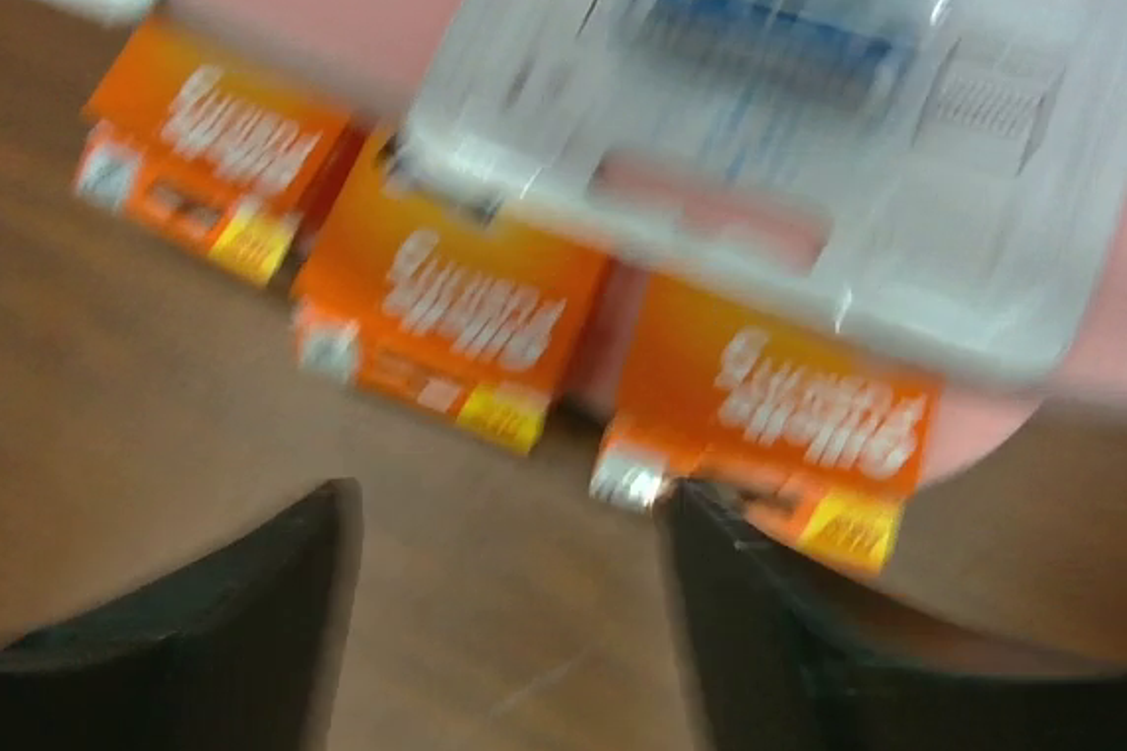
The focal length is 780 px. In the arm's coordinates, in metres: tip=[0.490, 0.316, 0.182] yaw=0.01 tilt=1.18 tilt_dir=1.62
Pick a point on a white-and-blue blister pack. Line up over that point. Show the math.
White-and-blue blister pack: at (901, 81)
Spot straight below the gripper: (547, 567)
Offset right in the picture ≈ 0.067 m
Offset up in the picture ≈ 0.057 m
Picture right, in the arm's axes = (cos(yaw), sin(yaw)) = (cos(0.01), sin(0.01)) = (1.000, 0.010)
Picture up, in the arm's axes = (-sin(yaw), cos(yaw)) = (-0.010, 1.000)
Move = offset right * picture right + offset up * picture up = 0.067 * (1.000, 0.010) + 0.057 * (-0.010, 1.000) = (0.066, 0.058) m
Target = tip + move = (0.490, 0.316) + (0.066, 0.058) = (0.556, 0.374) m
Length of the move = sqrt(0.066^2 + 0.058^2) = 0.088 m
Lined up before moving (within 0.02 m)? 0.088 >= 0.02, so no
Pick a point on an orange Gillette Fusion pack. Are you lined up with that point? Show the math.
Orange Gillette Fusion pack: at (450, 308)
Spot straight below the gripper: (547, 567)
Offset right in the picture ≈ -0.029 m
Offset up in the picture ≈ 0.083 m
Picture right, in the arm's axes = (cos(yaw), sin(yaw)) = (cos(0.01), sin(0.01)) = (1.000, 0.010)
Picture up, in the arm's axes = (-sin(yaw), cos(yaw)) = (-0.010, 1.000)
Move = offset right * picture right + offset up * picture up = -0.029 * (1.000, 0.010) + 0.083 * (-0.010, 1.000) = (-0.030, 0.083) m
Target = tip + move = (0.490, 0.316) + (-0.030, 0.083) = (0.460, 0.399) m
Length of the move = sqrt((-0.030)^2 + 0.083^2) = 0.088 m
Lined up (within 0.02 m)? 0.088 >= 0.02, so no
